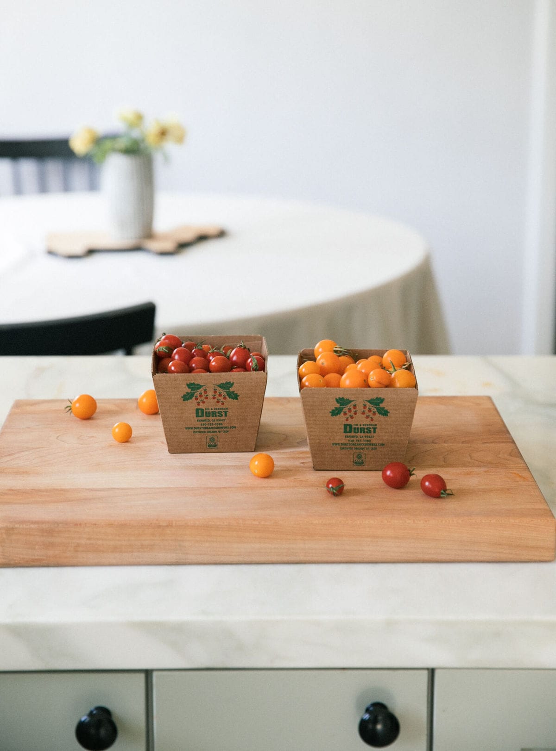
Quick one: depth of the wooden trivet on table near [149, 244]?
(1) 2.27 m
(2) 1.29 m
(3) 4.01 m
1
Say the depth of the white ceramic vase near [129, 195].
(1) 1.40 m
(2) 2.28 m
(3) 3.72 m
2
Estimate the distance that separates pixel [79, 589] and the basket filled with orange tomatoes near [356, 406].
(1) 0.33 m
(2) 0.16 m
1
Is the basket filled with orange tomatoes near [356, 406] less than 2 m out from the lens?
(1) Yes
(2) No
1
I'd like to know the distance between pixel [131, 510] and the wooden trivet on table near [149, 244].
(1) 2.02 m
(2) 1.04 m
2
How far does pixel [131, 510] lie from the point of view of this shot?
(1) 0.85 m
(2) 0.55 m
(3) 1.30 m
(4) 2.00 m
3
